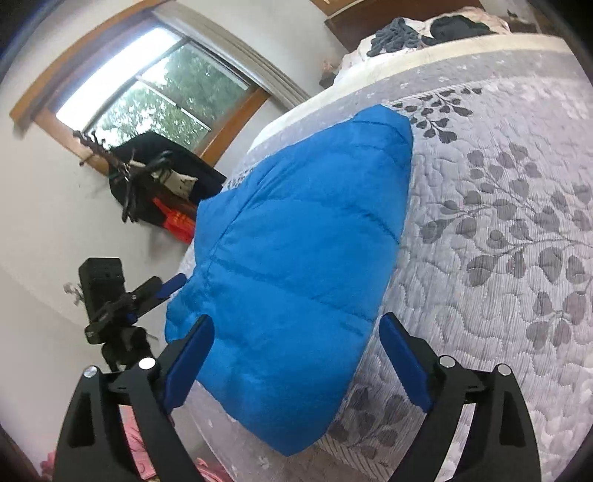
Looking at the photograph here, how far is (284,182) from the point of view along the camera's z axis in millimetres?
212

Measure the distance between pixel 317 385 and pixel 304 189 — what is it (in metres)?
0.158

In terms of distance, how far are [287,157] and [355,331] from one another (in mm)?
180

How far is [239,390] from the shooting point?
0.147 m

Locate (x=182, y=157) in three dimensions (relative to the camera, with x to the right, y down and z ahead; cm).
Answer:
(-66.9, -55.7, 112.3)

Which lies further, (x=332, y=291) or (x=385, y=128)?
(x=385, y=128)

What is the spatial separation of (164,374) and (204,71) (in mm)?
2400

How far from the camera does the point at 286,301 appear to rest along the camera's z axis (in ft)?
0.536

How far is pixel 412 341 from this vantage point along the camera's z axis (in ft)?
0.274

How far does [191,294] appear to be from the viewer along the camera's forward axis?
8.86 inches

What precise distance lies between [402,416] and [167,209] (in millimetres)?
1381

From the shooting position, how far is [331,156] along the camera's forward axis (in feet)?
0.647

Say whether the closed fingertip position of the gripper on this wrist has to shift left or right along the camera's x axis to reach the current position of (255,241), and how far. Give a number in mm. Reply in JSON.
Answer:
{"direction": "left", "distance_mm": 37}

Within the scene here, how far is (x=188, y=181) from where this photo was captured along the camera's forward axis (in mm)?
1136

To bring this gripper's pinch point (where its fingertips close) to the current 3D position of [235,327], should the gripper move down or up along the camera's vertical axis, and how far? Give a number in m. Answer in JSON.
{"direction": "down", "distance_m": 0.023}

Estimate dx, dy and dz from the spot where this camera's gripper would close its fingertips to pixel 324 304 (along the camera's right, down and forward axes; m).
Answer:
(0.018, 0.000, 0.028)

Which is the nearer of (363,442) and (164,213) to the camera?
(363,442)

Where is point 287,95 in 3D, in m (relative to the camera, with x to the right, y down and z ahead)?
(-0.088, -1.487, 1.780)

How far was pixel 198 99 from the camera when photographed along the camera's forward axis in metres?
1.511

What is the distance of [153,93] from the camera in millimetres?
1245

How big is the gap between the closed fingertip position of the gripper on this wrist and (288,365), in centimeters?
4.2

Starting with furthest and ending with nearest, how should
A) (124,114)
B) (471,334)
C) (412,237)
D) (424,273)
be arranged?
(124,114) > (412,237) > (424,273) > (471,334)

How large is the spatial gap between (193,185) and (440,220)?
1.303m

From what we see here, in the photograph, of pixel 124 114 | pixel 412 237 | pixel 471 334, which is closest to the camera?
pixel 471 334

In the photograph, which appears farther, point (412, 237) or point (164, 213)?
point (164, 213)

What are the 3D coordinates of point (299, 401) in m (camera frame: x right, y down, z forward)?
(0.002, 0.103, 0.135)

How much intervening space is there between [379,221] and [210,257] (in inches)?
6.67
